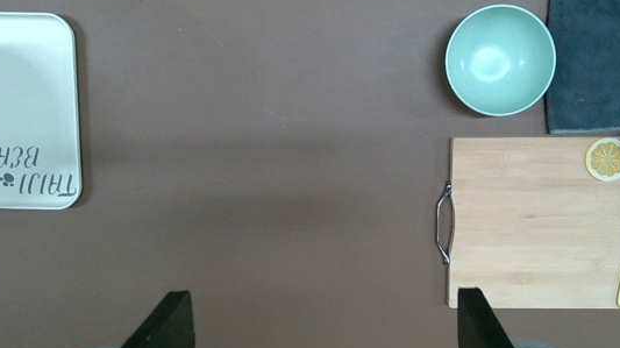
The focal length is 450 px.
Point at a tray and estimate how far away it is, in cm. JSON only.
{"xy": [31, 171], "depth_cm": 61.4}
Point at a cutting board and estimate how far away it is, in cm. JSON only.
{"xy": [541, 232], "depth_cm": 60.3}
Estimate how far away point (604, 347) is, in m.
0.623
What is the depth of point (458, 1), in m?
0.586
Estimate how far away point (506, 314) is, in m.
0.620
